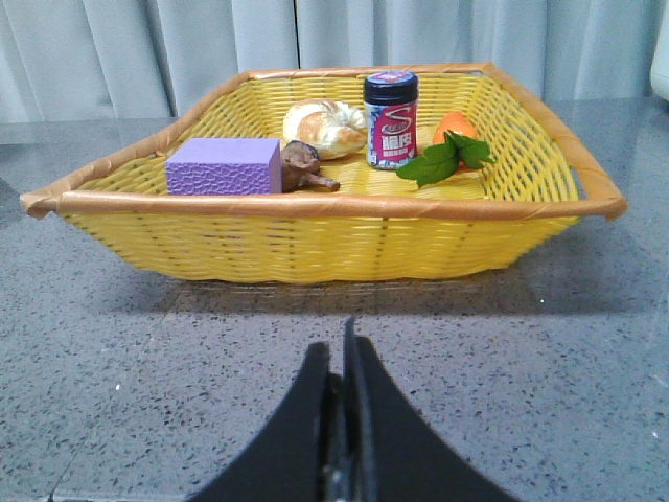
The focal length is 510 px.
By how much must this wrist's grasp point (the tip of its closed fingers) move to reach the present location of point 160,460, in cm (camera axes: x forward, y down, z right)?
(8.4, 5.4, -6.9)

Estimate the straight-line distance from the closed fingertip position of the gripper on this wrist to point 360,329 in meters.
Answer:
0.15

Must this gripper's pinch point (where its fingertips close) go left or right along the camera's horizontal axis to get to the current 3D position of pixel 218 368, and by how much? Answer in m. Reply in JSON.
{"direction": "left", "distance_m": 0.057}

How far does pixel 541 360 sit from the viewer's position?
239 millimetres

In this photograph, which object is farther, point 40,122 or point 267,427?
point 40,122

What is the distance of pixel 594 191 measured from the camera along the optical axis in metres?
0.26

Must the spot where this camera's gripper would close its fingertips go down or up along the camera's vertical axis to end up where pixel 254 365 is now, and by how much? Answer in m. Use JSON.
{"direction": "down", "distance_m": 0.029}

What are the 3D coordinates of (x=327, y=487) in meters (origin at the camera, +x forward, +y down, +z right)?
(0.067, 0.032, 0.000)

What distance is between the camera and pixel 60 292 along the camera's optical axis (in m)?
0.32

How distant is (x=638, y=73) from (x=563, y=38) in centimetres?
11.3

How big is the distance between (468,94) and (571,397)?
1.329 ft

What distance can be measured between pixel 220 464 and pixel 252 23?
0.63 meters

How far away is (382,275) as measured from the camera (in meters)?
0.28

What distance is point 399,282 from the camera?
0.30m

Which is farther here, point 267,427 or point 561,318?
point 561,318

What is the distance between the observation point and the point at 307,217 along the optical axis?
24.1 cm

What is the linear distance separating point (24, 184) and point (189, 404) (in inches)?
15.89

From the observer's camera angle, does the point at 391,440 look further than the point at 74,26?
No

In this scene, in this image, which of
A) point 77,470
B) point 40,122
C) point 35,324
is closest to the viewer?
point 77,470

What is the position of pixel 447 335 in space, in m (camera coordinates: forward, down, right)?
(0.259, 0.048, 0.059)

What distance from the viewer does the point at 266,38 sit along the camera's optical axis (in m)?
0.70

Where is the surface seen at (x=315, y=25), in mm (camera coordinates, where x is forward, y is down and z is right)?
(696, -286, -22)

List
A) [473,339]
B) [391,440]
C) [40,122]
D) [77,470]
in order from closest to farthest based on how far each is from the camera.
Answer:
[391,440]
[77,470]
[473,339]
[40,122]

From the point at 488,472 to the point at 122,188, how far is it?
0.863 feet

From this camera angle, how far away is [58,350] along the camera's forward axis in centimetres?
26.9

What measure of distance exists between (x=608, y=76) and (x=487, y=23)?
182mm

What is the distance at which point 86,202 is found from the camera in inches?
9.87
